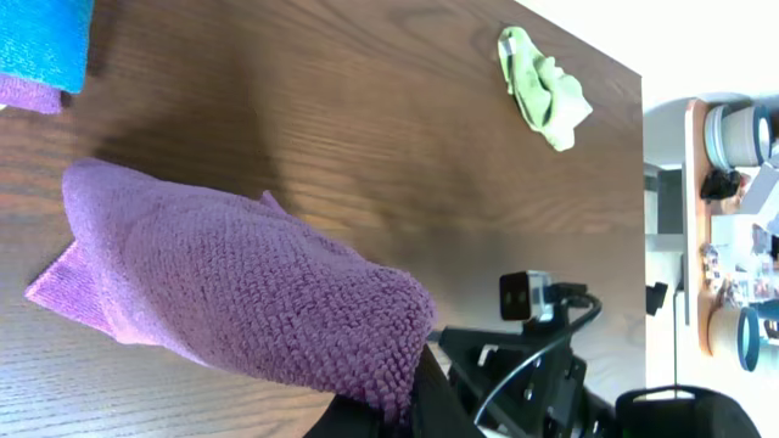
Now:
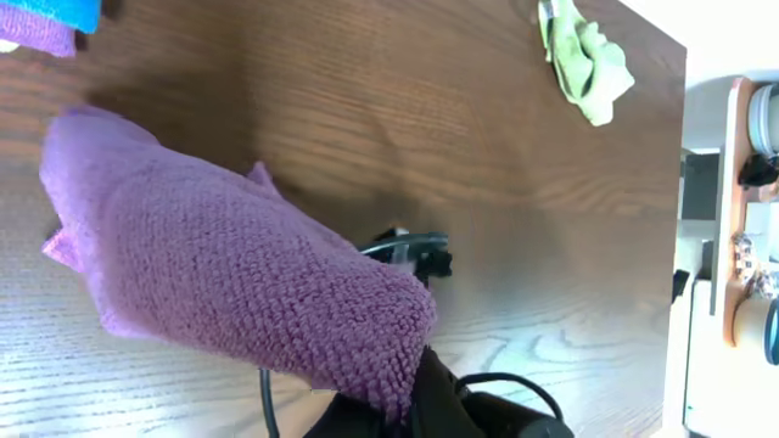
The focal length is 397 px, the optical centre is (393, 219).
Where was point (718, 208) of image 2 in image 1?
[685, 222]
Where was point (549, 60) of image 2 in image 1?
[511, 93]
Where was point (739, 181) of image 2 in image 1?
[701, 196]
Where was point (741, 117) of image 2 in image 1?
[698, 136]
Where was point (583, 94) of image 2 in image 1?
[544, 122]
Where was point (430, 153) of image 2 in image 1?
[401, 185]
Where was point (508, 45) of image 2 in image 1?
[471, 81]
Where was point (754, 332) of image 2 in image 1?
[727, 341]
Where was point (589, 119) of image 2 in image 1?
[553, 145]
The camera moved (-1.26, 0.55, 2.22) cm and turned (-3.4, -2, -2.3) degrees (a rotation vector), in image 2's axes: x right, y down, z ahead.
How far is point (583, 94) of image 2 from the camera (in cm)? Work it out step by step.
Same point in image 1: (544, 122)
Lens distortion: small
With the camera's turn undone = (544, 122) rotated by (3.4, 2, 2.3) degrees = (567, 102)
Shift in x = 567 − 583 = -16 px
Pixels from centre = 567 − 393 = 174 px
Depth = (focal length × move right − pixels from centre × move ahead) / shift = (397 × (-1.26) − 174 × 2.22) / (-16) = (-500.22 − 386.28) / (-16) = -886.5 / (-16) = 55.4 cm
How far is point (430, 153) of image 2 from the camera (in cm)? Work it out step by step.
Same point in image 1: (401, 185)
Lens distortion: small
With the camera's turn undone = (401, 185) rotated by (3.4, 2, 2.3) degrees = (417, 162)
Shift in x = 417 − 430 = -13 px
Pixels from centre = 417 − 393 = 24 px
Depth = (focal length × move right − pixels from centre × move ahead) / shift = (397 × (-1.26) − 24 × 2.22) / (-13) = (-500.22 − 53.28) / (-13) = -553.5 / (-13) = 42.6 cm
